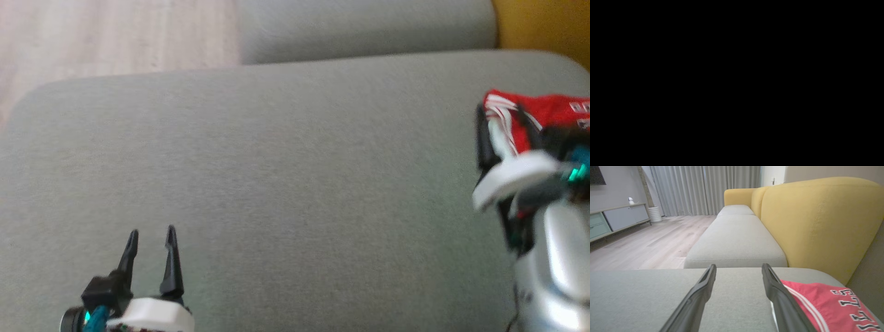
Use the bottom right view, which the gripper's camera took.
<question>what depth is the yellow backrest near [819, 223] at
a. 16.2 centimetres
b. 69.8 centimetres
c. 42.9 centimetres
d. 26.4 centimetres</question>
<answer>c</answer>
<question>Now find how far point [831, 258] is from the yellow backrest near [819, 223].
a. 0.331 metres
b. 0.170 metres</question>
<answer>b</answer>
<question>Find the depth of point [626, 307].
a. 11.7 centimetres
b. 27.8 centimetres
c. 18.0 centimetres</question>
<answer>b</answer>
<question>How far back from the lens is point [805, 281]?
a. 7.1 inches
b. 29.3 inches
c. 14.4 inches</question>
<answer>c</answer>
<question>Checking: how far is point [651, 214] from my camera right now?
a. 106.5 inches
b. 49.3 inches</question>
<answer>a</answer>
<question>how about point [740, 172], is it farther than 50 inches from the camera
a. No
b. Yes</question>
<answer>b</answer>
